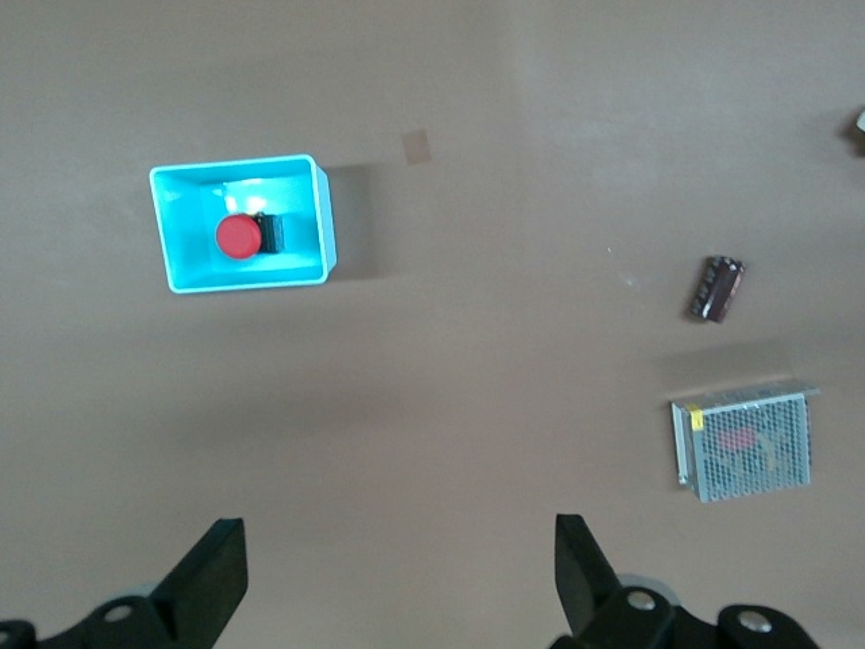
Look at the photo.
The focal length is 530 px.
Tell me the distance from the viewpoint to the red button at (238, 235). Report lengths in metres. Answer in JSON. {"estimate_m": 0.445}
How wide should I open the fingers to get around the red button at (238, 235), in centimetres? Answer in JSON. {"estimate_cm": 3.8}
